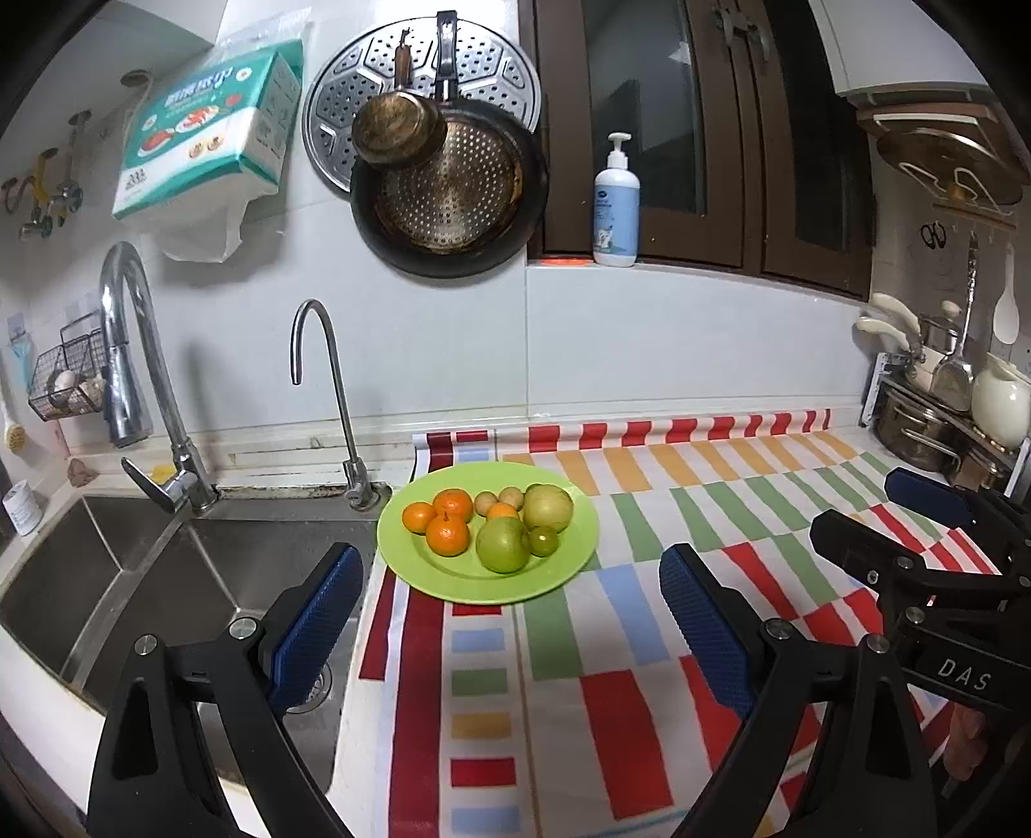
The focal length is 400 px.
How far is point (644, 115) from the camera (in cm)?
41.9
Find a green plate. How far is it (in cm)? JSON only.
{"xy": [456, 580], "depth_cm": 32.0}
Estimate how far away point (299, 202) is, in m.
0.376
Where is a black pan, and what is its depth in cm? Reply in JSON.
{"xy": [452, 216], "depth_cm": 37.7}
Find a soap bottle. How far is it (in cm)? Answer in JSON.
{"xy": [617, 187], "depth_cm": 41.0}
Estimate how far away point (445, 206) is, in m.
0.369
